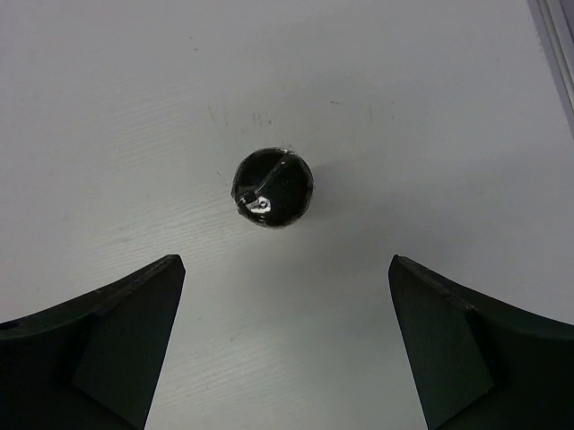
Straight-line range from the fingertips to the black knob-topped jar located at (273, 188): 4.2 cm.
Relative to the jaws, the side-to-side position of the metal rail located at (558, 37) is 22.7 cm to the right.
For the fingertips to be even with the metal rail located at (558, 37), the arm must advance 22.1 cm.
